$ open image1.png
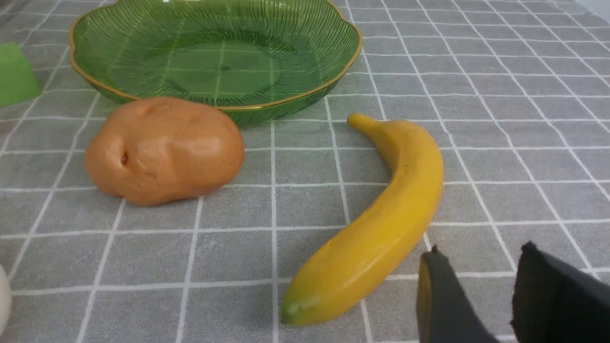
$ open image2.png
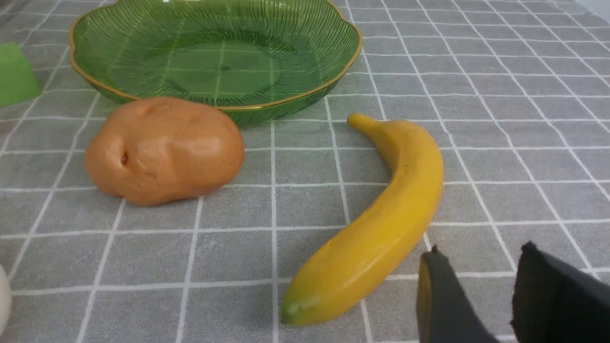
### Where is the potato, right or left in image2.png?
left

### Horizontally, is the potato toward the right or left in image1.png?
left

